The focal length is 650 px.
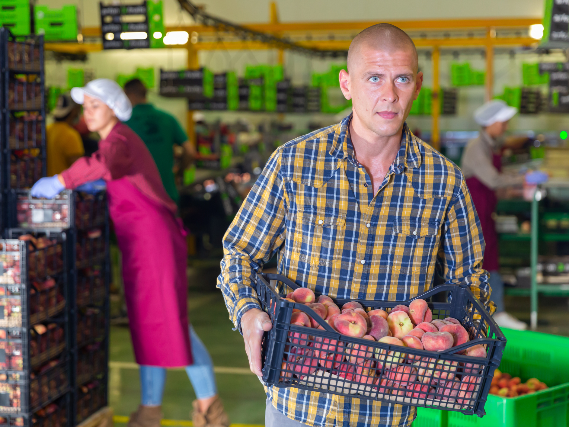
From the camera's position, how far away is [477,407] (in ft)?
4.55

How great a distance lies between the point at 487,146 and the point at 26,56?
147 inches

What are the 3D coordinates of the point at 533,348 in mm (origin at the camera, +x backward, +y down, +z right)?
(-2930, 610, 1129)

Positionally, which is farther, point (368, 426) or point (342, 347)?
point (368, 426)

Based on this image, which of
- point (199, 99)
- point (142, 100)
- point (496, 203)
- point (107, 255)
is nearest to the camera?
point (107, 255)

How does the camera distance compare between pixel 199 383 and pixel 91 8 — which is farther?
pixel 91 8

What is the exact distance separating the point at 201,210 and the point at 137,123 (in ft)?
8.71

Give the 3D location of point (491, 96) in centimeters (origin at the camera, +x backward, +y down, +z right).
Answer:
(-982, -177, 315)

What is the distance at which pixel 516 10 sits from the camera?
12.5m

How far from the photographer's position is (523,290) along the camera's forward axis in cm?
629

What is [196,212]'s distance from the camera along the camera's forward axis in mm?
7770

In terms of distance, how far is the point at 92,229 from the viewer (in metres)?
3.57

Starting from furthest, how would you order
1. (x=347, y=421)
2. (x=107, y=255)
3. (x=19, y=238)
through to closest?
(x=107, y=255) > (x=19, y=238) > (x=347, y=421)

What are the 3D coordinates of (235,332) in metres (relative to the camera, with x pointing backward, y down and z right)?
(-6.11, 1.13, -0.46)

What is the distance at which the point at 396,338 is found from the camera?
4.79ft

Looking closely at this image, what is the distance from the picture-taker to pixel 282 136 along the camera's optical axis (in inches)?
399

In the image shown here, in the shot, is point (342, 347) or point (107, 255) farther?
point (107, 255)

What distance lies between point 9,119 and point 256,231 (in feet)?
7.17

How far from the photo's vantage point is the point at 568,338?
110 inches

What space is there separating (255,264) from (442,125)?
13410 mm

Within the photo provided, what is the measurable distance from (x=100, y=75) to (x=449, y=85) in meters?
7.47

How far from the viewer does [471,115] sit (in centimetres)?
1413

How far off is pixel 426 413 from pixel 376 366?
1263 mm
